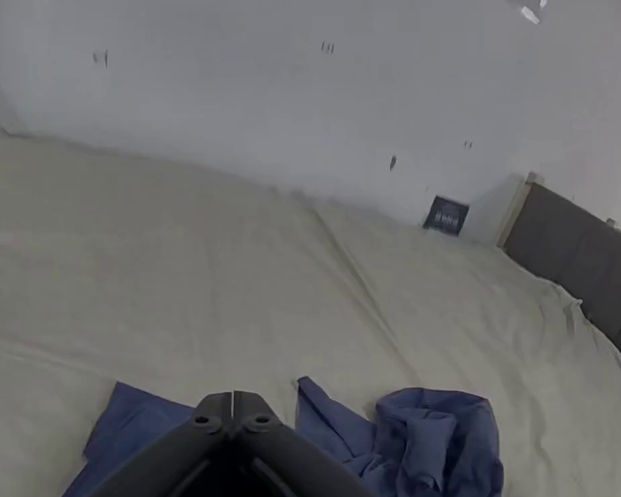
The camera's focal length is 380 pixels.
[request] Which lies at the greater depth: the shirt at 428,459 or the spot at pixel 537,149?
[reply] spot at pixel 537,149
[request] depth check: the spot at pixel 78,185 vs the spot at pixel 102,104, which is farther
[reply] spot at pixel 102,104
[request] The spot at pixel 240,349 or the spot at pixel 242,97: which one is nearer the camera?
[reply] spot at pixel 240,349
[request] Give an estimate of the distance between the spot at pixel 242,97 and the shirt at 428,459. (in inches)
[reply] 39
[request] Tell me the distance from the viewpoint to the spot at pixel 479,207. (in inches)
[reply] 57
